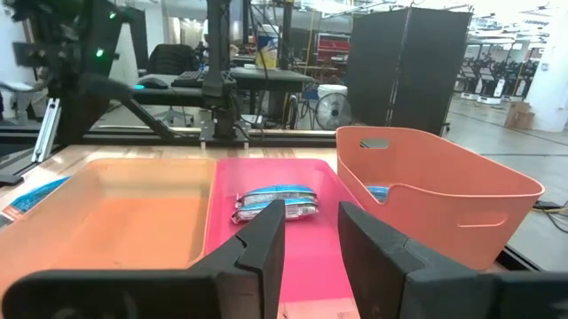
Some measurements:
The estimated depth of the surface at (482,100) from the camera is 447.9 centimetres.
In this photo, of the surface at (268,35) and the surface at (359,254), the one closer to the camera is the surface at (359,254).
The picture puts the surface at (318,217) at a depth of 45.0 centimetres.
